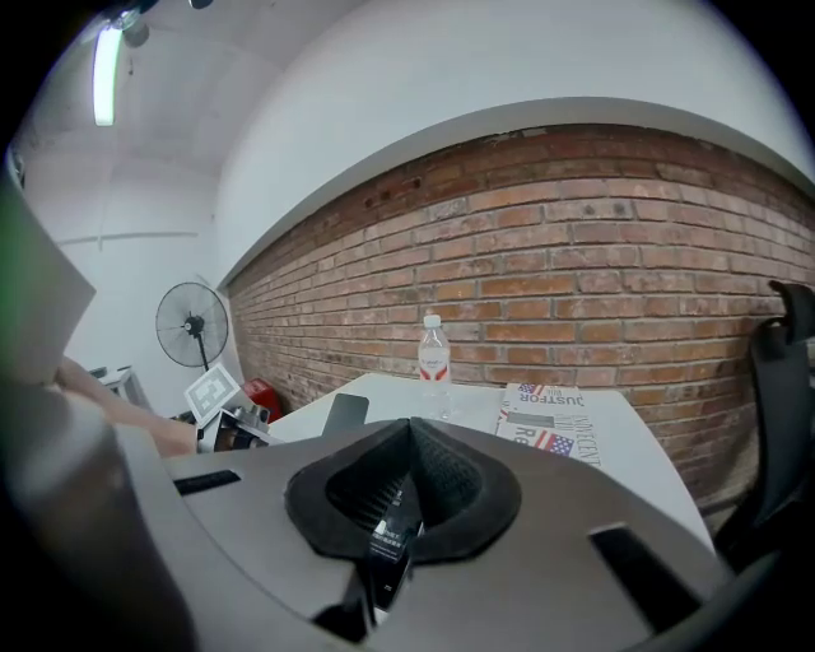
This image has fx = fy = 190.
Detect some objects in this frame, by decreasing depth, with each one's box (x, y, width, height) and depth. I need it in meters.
1. clear plastic water bottle: [419, 315, 33, 105]; 0.354 m
2. dark gray smartphone: [322, 393, 47, 44]; 0.224 m

